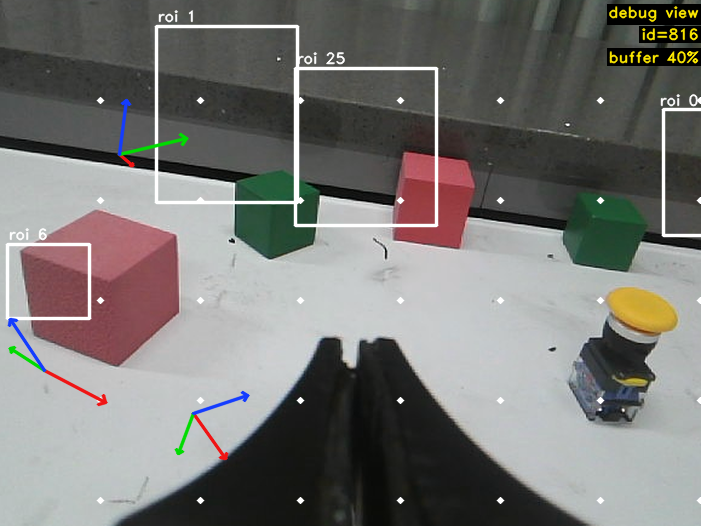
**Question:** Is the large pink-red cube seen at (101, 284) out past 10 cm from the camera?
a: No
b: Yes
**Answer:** b

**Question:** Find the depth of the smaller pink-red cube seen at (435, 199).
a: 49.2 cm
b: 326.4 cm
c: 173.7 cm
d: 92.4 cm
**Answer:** a

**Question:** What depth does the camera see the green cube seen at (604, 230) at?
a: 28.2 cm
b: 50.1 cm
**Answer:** b

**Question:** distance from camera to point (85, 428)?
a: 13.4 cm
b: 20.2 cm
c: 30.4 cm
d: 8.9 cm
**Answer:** c

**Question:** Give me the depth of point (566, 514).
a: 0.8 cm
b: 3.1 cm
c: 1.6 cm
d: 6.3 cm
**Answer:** d

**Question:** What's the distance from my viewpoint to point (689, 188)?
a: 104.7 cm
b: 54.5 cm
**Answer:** b

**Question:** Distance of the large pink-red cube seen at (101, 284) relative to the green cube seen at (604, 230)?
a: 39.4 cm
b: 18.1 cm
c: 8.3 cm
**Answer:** a

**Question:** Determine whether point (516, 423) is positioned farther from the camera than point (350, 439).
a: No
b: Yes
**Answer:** b

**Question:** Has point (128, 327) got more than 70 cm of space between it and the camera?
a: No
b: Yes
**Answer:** a

